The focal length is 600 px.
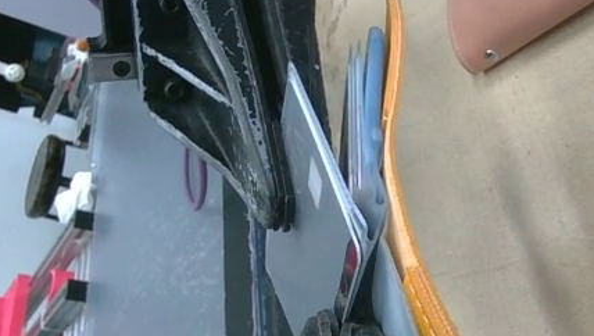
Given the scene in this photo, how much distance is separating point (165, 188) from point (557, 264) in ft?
1.617

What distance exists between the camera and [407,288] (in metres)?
0.124

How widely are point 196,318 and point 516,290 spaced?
12.86 inches

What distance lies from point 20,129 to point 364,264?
3510 mm

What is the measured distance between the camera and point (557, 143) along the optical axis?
0.250 meters

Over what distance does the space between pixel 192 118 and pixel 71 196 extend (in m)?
0.790

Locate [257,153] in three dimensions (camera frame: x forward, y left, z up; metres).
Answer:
(0.166, 0.010, 0.004)

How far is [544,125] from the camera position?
0.848 ft

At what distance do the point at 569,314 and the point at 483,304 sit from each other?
0.045 m

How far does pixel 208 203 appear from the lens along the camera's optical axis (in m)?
0.549

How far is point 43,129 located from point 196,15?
3.466 metres

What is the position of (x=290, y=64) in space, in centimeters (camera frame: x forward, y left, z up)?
(17.2, 0.1, 2.9)

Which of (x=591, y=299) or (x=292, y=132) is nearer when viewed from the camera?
(x=292, y=132)

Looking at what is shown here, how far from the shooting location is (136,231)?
71.2 cm

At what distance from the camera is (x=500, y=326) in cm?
25.2

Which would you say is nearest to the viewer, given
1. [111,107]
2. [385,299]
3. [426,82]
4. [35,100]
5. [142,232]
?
[385,299]

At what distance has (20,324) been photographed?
3.428ft

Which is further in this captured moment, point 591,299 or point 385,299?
point 591,299

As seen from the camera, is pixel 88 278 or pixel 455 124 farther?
pixel 88 278

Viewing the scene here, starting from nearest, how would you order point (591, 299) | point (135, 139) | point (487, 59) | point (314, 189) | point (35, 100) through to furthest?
point (314, 189) → point (591, 299) → point (487, 59) → point (135, 139) → point (35, 100)

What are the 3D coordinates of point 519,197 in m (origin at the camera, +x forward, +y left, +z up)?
(0.261, -0.100, -0.013)

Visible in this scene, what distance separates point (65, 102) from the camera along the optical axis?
70.89 inches

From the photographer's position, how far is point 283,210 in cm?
16.5
